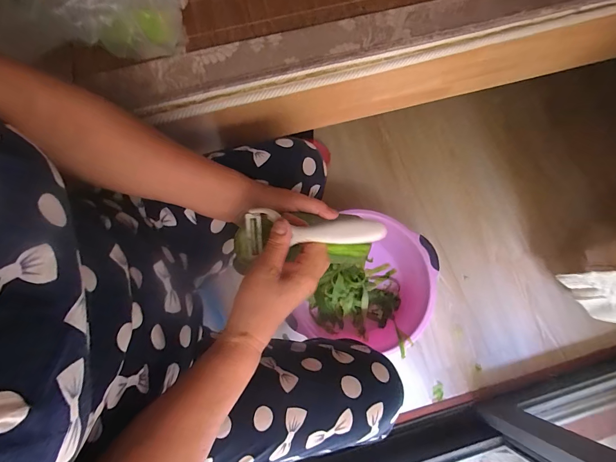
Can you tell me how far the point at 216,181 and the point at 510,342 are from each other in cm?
82.5

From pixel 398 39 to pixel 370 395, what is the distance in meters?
0.47

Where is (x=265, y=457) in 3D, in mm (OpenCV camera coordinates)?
(-47, 250, 360)

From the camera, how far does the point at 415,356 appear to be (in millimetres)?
793

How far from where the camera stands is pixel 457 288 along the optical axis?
0.86 m

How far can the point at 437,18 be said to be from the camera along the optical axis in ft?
1.57

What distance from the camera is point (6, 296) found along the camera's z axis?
187 mm

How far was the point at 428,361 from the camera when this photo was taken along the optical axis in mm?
792

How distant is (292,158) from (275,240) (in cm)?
16.1

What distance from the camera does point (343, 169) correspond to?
3.111 ft

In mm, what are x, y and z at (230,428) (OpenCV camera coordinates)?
(-84, 213, 353)

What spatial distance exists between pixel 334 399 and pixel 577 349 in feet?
2.52

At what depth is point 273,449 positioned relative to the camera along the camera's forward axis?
0.36 metres

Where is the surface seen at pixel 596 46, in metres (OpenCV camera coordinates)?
(0.561, -0.358, 0.634)

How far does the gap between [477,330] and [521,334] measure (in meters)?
0.11

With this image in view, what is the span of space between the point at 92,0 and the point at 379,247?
0.73 m

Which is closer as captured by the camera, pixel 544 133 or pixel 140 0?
pixel 140 0

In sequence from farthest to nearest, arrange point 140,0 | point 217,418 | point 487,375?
point 487,375 → point 140,0 → point 217,418

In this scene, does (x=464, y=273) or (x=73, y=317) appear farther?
(x=464, y=273)

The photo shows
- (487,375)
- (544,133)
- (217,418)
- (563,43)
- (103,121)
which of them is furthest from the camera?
(544,133)

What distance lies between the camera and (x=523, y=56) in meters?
0.58

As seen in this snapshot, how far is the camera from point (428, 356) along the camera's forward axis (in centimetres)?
79.5

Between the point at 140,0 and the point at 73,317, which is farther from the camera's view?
the point at 140,0
